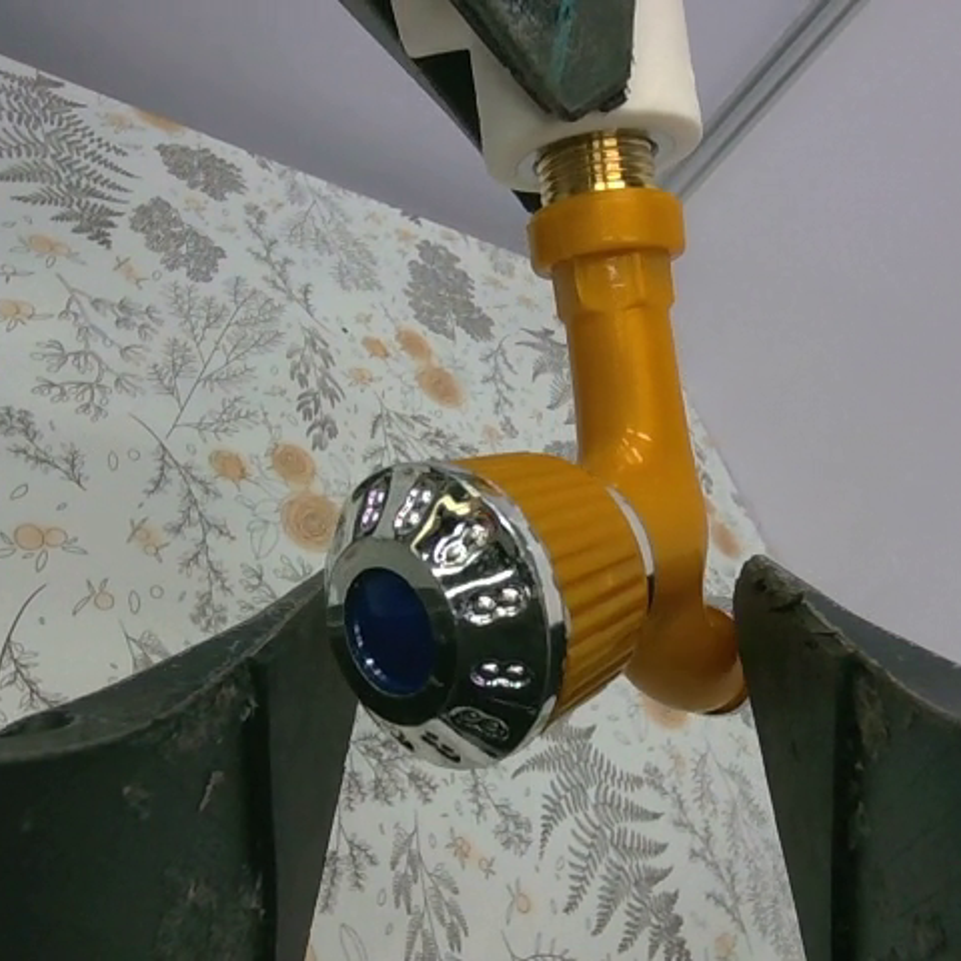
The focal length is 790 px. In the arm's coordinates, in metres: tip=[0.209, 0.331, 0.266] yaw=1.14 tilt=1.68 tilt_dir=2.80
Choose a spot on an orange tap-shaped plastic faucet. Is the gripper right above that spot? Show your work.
Orange tap-shaped plastic faucet: pixel (617, 381)
Spot straight below the gripper: (552, 575)
Offset right in the image ≈ -0.015 m (as if seen from straight overhead; perspective puts the point's pixel right of the landing spot)
Offset up in the image ≈ 0.009 m
Image right, in the arm's axes = (cos(yaw), sin(yaw)) = (cos(1.14), sin(1.14)) = (0.418, 0.909)
Image up, in the arm's axes = (-sin(yaw), cos(yaw)) = (-0.909, 0.418)
Move = offset right × image right + offset up × image up = -0.015 × (0.418, 0.909) + 0.009 × (-0.909, 0.418) = (-0.014, -0.010) m
Goal = tip + move = (0.209, 0.331) + (-0.014, -0.010) = (0.195, 0.321) m
Length of the move = √((-0.014)² + (-0.010)²) = 0.017 m
Lined up (within 0.02 m)? 0.017 < 0.02, so yes
